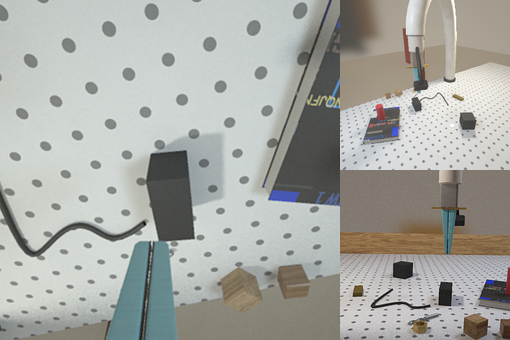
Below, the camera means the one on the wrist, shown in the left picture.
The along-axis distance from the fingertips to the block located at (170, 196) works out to 7.5 centimeters.
